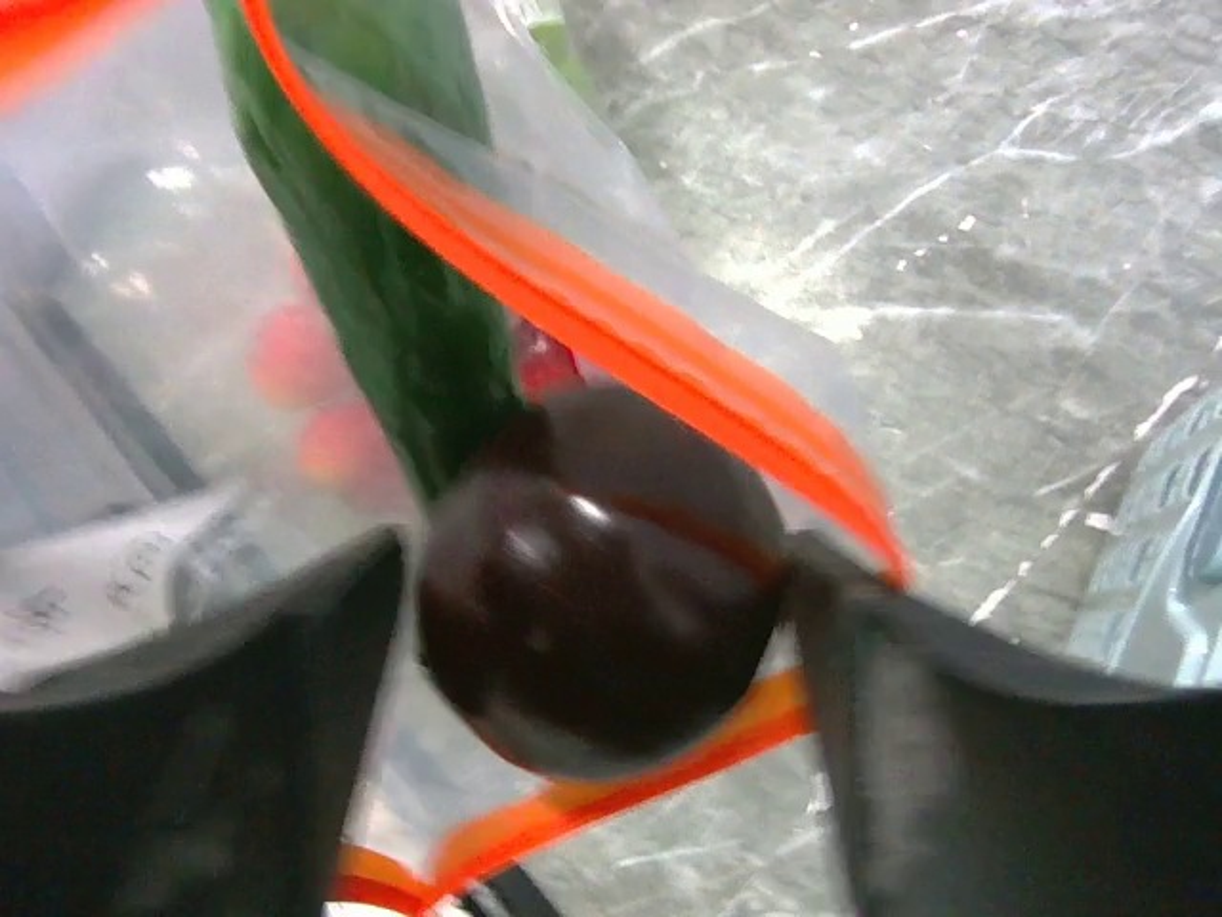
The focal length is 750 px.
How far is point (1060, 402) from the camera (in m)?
0.28
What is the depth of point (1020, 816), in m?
0.06
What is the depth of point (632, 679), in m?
0.12
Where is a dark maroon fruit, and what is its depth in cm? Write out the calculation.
Pixel: (573, 574)
Edges: (471, 473), (730, 708)
Apparent size = √((730 - 471)² + (708 - 473)²) = 350 px
Physical size ≈ 6.1 cm
Distance from the camera = focal length × physical size / apparent size = 750 × 6.1 / 350 = 13.1 cm
